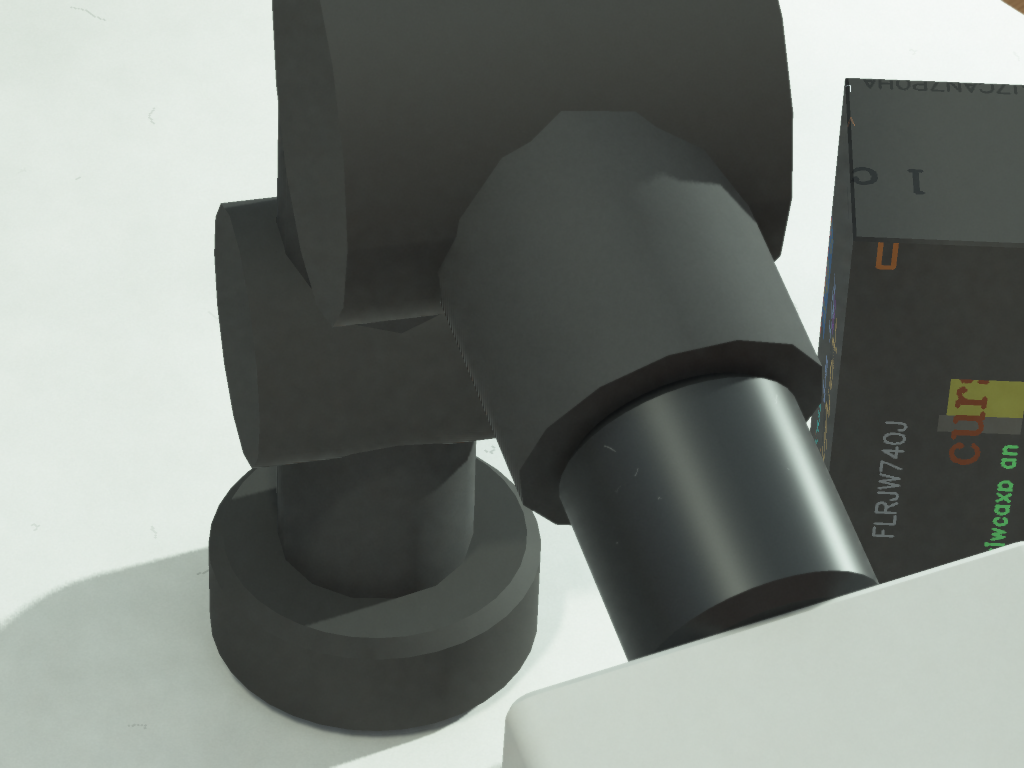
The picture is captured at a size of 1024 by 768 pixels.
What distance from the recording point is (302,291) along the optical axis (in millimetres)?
1109

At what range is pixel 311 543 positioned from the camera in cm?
117.0

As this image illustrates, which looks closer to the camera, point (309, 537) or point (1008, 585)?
point (1008, 585)

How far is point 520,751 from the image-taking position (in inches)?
26.32

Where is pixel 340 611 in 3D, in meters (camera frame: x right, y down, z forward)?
(-0.046, 0.061, 1.172)

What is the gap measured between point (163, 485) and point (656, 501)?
58.7cm

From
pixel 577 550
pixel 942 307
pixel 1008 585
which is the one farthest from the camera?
pixel 577 550

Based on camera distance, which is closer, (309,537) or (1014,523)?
(1014,523)

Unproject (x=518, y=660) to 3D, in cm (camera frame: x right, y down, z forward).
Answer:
(0.2, 7.6, 119.8)

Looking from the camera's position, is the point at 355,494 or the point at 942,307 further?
the point at 355,494

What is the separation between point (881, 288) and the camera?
104.0cm

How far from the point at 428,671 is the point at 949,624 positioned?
0.50m

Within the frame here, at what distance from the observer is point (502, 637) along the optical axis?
3.879ft

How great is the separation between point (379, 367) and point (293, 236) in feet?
0.13

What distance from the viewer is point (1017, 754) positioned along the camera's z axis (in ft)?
2.19

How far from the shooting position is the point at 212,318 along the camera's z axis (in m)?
1.32

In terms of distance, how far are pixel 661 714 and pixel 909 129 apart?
0.42m

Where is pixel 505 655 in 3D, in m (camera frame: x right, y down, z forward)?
(-0.002, 0.074, 1.188)

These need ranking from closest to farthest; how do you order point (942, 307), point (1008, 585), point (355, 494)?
1. point (1008, 585)
2. point (942, 307)
3. point (355, 494)

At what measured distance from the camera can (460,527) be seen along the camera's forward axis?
3.863 feet

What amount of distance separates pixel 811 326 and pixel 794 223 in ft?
0.16

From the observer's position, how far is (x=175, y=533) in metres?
1.24

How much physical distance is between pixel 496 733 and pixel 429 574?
49mm
